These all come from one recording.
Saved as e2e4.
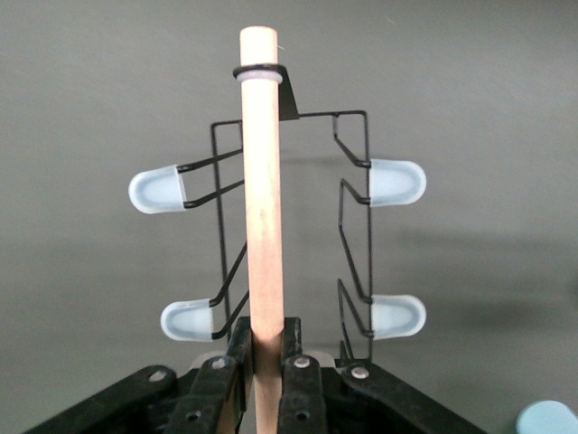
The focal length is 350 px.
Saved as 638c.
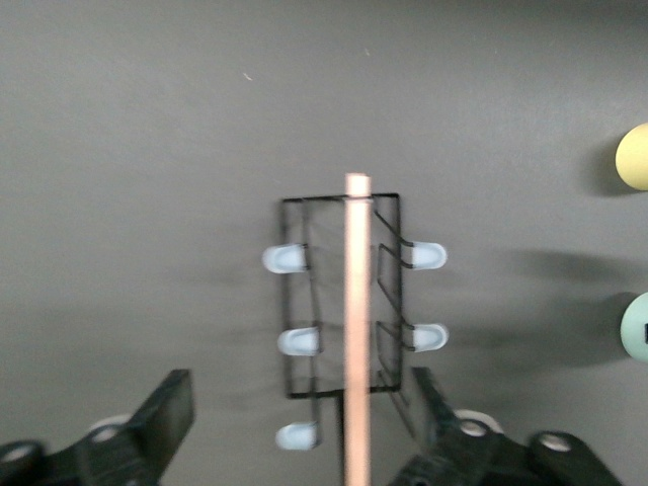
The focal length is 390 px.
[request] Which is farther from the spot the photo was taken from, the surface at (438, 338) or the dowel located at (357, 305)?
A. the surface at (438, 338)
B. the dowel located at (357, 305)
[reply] A
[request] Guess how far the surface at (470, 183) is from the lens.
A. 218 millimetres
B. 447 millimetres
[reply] B
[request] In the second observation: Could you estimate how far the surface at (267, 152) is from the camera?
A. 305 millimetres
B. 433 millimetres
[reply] B
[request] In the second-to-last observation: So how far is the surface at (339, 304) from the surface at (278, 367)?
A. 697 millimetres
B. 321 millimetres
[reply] B
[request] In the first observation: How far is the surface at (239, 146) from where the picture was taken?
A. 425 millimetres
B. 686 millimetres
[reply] A
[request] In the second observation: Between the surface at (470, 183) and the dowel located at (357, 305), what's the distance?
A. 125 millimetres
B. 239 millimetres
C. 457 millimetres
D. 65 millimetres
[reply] B
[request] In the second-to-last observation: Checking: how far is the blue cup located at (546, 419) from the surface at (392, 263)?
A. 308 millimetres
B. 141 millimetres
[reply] A
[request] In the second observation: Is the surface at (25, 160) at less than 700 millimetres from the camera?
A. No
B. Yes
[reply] B
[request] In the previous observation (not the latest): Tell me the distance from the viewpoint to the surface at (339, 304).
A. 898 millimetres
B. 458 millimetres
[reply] B
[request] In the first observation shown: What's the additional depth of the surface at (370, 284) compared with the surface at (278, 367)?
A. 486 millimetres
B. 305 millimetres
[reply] B
